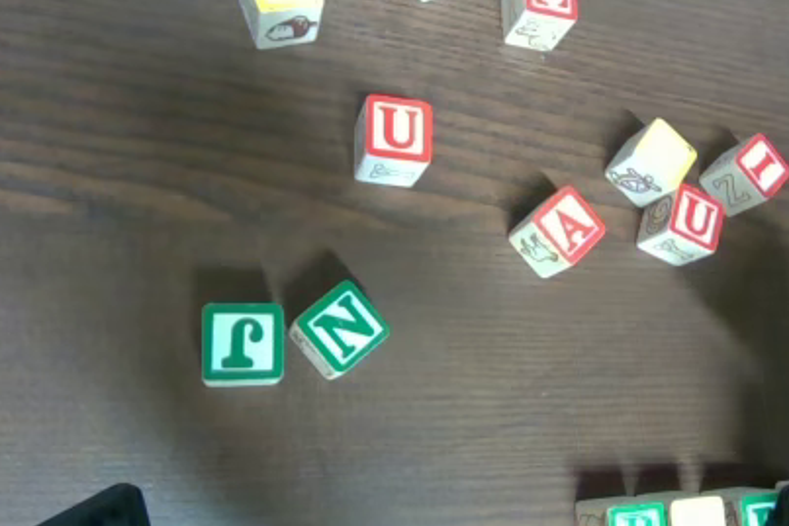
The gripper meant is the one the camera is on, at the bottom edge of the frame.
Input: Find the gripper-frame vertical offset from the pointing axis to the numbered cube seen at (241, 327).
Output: 4.6 centimeters down
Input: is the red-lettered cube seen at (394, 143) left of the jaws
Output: yes
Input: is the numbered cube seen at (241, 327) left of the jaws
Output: yes
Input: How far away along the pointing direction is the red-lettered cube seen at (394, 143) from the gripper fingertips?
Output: around 21.4 centimeters
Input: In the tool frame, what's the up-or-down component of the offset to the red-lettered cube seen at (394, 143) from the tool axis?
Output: 0.9 centimeters up
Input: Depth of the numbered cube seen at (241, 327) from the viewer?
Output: around 24.7 centimeters
